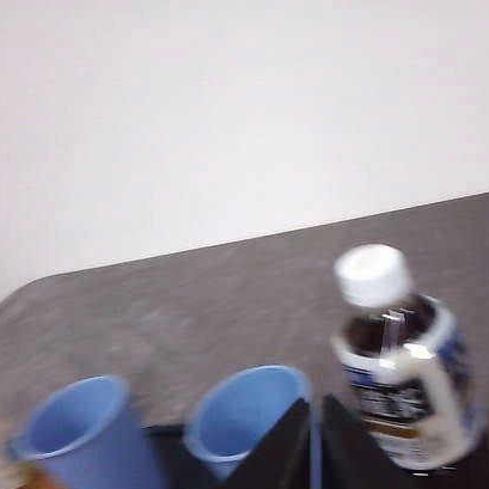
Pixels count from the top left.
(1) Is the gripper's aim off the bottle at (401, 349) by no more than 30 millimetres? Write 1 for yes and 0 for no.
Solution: 0
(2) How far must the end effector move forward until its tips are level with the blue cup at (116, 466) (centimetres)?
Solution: 22.3 centimetres
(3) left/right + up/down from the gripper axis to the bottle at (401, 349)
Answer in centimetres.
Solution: 4.3 centimetres to the right, 5.4 centimetres down
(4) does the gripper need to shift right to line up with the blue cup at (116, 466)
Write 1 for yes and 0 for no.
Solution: 0
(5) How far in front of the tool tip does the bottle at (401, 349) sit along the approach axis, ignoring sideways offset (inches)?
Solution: 5.2 inches
